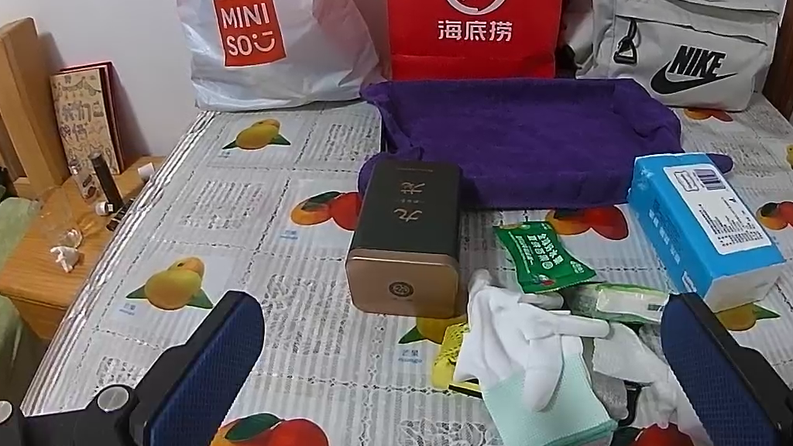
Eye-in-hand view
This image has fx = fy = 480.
**Question:** Put a dot at the midpoint of the grey Nike pouch and the white glove: is the white glove to the dot's left or right?
**Answer:** left

**Question:** Would a right-to-left scan of this photo reach the grey Nike pouch before the green sachet at (537, 261)?
**Answer:** yes

**Question:** If the arm's fingers were set just wide enough for the white Miniso bag at (262, 1), would they be too wide for the gold-and-dark tin at (406, 238)?
**Answer:** yes

**Question:** Which side of the image, right or left, is nearer to the white glove?
**Answer:** right

